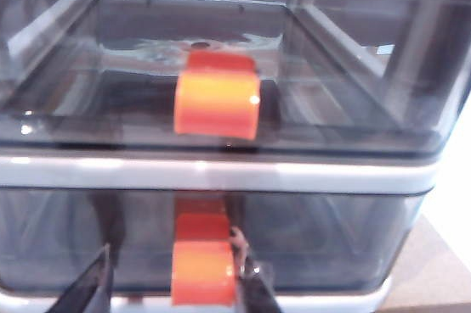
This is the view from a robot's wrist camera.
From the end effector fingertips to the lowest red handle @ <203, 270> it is 0.7 centimeters.
